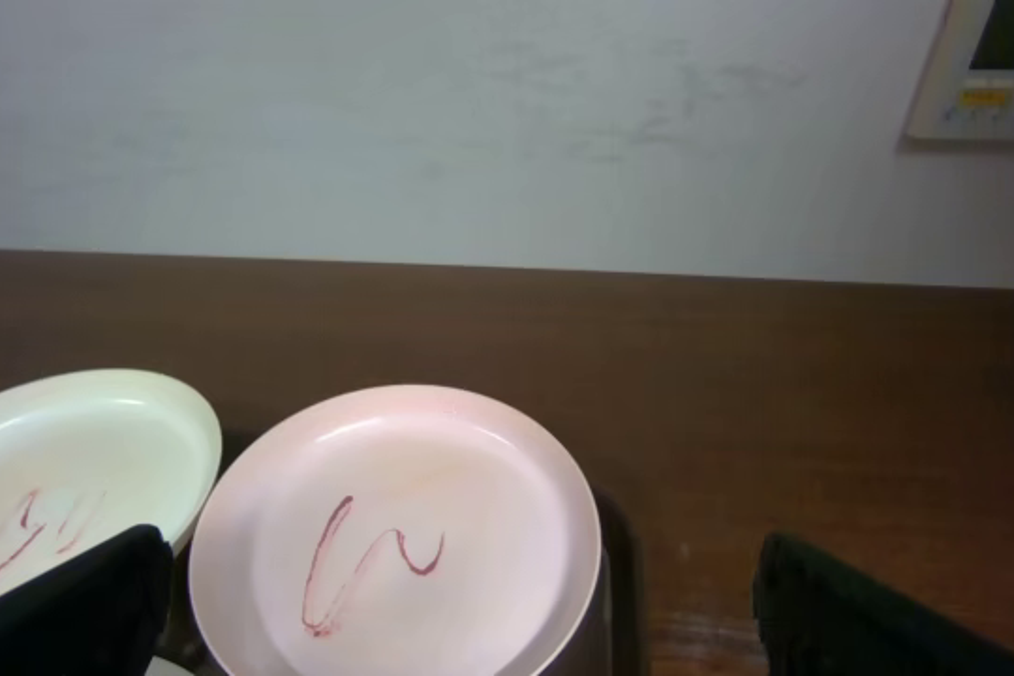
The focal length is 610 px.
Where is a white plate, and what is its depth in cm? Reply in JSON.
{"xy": [399, 536], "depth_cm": 29.2}
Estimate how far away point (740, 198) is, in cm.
52.2
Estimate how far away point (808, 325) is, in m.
0.488
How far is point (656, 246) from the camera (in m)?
0.553
